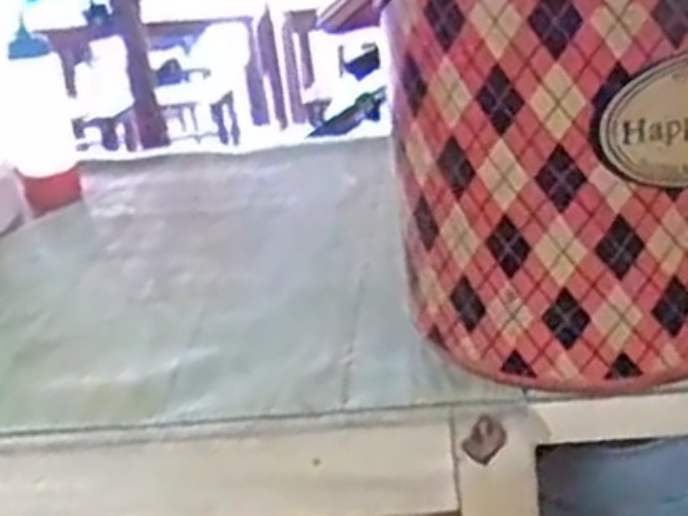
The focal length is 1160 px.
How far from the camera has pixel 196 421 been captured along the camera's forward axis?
80.4cm

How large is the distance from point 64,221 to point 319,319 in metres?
0.394

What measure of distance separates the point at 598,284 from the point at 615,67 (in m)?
0.143

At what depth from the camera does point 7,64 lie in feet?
3.822

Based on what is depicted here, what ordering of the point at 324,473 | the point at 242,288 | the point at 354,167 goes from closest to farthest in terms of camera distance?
the point at 324,473, the point at 242,288, the point at 354,167

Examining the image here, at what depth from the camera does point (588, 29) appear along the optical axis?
2.134 feet

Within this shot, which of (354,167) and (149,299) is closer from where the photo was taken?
(149,299)

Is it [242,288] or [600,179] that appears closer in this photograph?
[600,179]

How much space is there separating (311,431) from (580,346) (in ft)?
0.615

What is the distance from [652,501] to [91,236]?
589mm

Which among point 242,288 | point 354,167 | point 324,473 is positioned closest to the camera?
point 324,473

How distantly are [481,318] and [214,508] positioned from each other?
22.9 cm

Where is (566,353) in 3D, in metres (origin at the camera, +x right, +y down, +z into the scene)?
(0.145, 0.062, 0.743)

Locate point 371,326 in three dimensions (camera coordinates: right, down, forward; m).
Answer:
(0.022, 0.051, 0.877)

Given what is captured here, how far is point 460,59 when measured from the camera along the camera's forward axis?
691 millimetres

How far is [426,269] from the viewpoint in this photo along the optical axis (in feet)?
2.592

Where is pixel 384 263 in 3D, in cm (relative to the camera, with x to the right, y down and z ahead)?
(3.5, 0.4, 96.3)

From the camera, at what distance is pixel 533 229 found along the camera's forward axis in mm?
717

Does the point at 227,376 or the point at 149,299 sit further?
the point at 149,299

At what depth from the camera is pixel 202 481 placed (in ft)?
2.647

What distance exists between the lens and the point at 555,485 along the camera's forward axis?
1.071 meters

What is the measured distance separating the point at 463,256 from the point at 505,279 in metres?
0.033

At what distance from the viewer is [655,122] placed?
676mm
